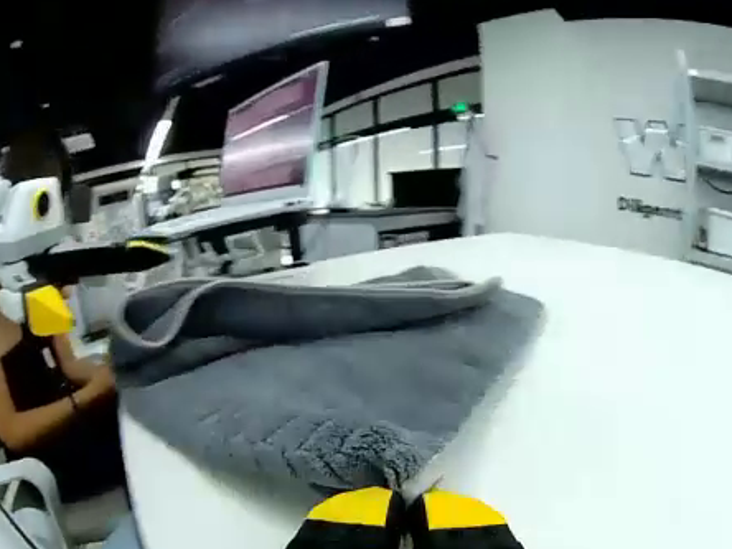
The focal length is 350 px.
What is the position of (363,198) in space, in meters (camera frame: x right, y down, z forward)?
(-0.047, -1.145, 5.164)

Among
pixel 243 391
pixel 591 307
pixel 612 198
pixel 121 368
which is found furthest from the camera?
pixel 612 198

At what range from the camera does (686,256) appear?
1391mm

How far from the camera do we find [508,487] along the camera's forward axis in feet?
0.434

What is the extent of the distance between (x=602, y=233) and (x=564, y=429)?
2.701m

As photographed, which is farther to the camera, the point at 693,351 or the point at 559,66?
the point at 559,66

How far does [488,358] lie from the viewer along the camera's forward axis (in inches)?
9.82

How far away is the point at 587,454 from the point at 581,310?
274 millimetres

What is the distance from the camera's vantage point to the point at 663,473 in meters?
0.109

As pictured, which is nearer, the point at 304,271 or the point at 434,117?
the point at 304,271

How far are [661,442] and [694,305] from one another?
1.338ft

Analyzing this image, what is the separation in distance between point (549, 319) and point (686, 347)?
0.166m

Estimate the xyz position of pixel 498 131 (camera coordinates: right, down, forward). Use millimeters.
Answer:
(1074, -1245, 2613)

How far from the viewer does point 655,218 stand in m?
1.883

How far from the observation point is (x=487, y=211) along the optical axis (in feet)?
9.193

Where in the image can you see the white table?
(711, 412)

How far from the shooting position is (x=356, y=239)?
248.3 cm

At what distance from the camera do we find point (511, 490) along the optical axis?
129 millimetres
